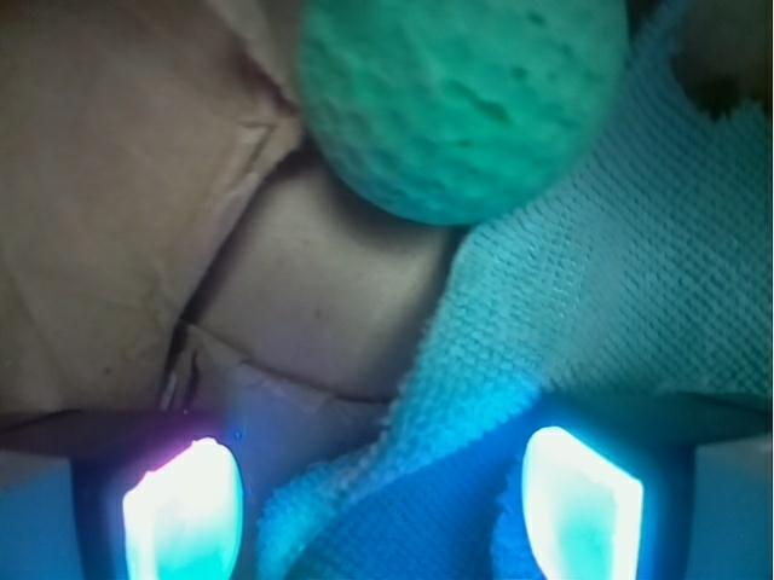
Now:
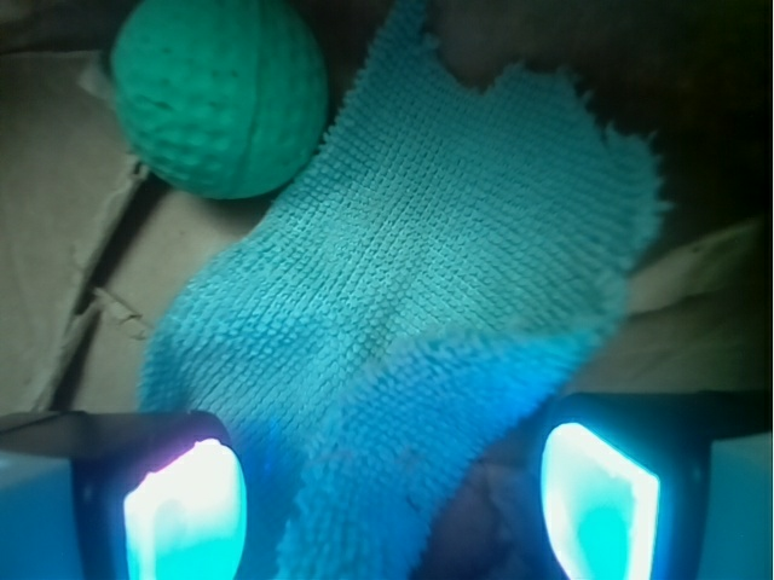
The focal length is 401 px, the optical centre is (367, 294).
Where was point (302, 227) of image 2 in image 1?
[519, 260]
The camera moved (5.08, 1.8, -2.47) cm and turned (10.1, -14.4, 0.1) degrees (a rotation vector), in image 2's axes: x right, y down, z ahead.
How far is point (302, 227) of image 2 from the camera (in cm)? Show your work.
In image 1: (519, 260)
Lens distortion: small
Without the rotation = (519, 260) rotated by (-10.1, 14.4, -0.1) degrees = (650, 331)
Parallax in x = 650 - 302 = 348 px
Pixels from centre = 650 - 367 = 283 px
Depth = (focal length * move right - pixels from centre * move ahead) / parallax = (401 * 5.08 - 283 * (-2.47)) / 348 = (2037.08 - (-699.01)) / 348 = 2736.09 / 348 = 7.9 cm
